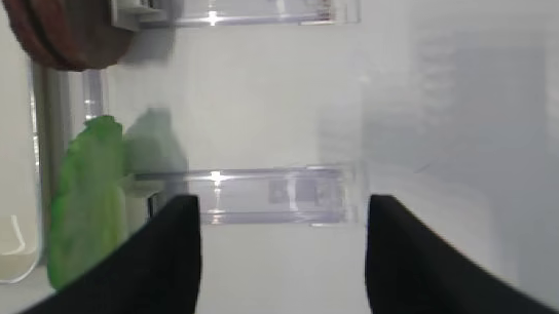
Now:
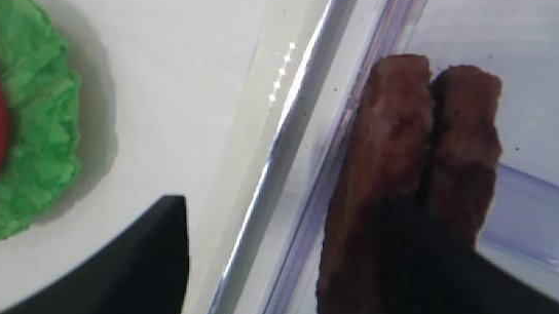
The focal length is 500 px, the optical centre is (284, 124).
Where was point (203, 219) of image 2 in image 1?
[25, 96]
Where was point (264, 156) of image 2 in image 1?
hidden
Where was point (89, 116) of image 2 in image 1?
out of view
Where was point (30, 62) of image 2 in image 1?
out of view
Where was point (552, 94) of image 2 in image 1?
out of view
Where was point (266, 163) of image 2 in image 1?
hidden
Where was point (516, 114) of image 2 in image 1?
out of view
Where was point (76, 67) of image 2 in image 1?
out of view
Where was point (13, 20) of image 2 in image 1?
out of view
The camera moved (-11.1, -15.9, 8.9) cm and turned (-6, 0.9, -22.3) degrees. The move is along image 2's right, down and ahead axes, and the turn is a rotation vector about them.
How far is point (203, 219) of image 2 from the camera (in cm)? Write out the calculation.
Same point in image 1: (25, 96)
Lens distortion: small
Corrected for the turn = (25, 96) rotated by (6, -0.9, 22.3) degrees = (51, -57)
Parallax in y = -57 - 219 = -276 px
Pixels from centre = -57 - 124 = -181 px
Depth = (focal length · move down - pixels from centre · move ahead) / parallax = (500 · (-15.9) - (-181) · 8.9) / (-276) = (-7950 - (-1610.9)) / (-276) = -6339.1 / (-276) = 23.0 cm
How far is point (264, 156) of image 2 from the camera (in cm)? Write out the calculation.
Same point in image 1: hidden, so can't triangulate
Depth ≈ 22.4 cm
